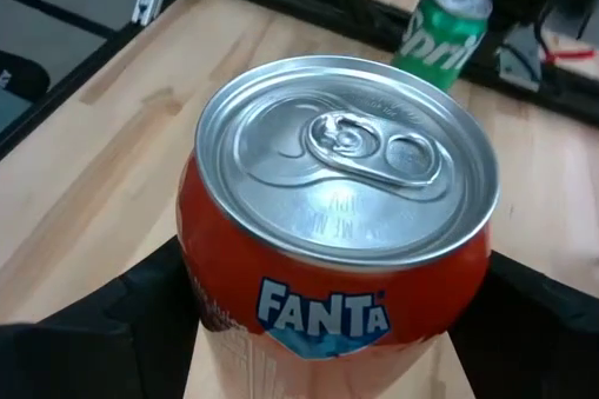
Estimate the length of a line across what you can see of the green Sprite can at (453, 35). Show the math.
Physical size: about 6.5 cm
Edge pixels: (412, 14), (477, 47)
Size in the image = sqrt((477 - 412)^2 + (47 - 14)^2) = 73 px
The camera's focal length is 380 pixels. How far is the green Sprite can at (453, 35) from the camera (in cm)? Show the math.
Distance from the camera = focal length * physical size / size in the image = 380 * 6.5 / 73 = 33.8 cm
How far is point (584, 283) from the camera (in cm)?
33.0
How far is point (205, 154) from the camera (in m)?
0.07
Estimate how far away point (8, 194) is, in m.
0.29
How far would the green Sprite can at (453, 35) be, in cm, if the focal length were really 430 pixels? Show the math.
Distance from the camera = focal length * physical size / size in the image = 430 * 6.5 / 73 = 38.3 cm
